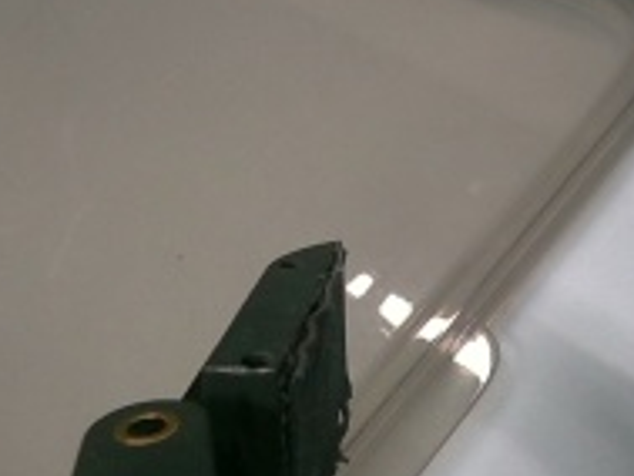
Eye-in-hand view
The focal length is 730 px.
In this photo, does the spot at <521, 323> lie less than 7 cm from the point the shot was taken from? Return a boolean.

false

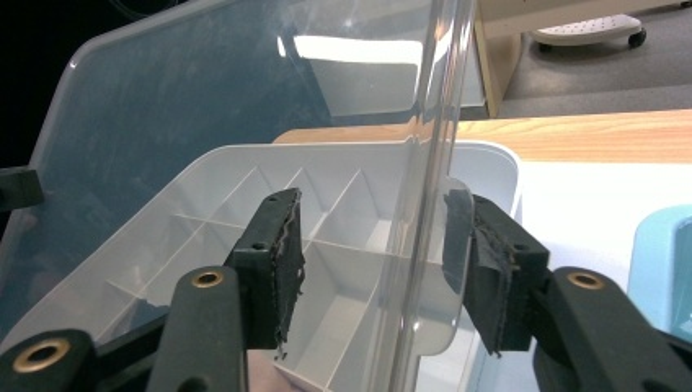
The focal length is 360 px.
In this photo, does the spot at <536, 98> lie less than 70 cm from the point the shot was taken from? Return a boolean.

false

